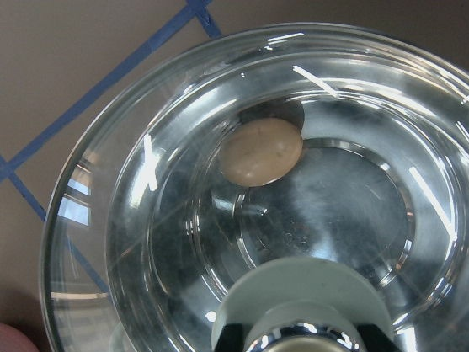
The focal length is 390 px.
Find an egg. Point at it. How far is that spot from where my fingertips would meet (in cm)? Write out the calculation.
Where the fingertips would meet: at (300, 345), depth ~ 16.0 cm
Egg: at (263, 149), depth ~ 24.8 cm
Ahead = object depth - fingertip depth = 24.8 - 16.0 = 8.8 cm
Right of the fingertips ~ -1.8 cm
Down from the fingertips ~ -9.2 cm
Distance = sqrt(ahead**2 + right**2 + down**2) = sqrt(8.8**2 + (-1.8)**2 + (-9.2)**2) = 12.9 cm
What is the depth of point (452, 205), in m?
0.25
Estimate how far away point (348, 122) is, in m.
0.25
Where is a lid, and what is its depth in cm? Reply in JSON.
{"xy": [393, 172], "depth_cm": 26.7}
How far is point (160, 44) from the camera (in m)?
0.32
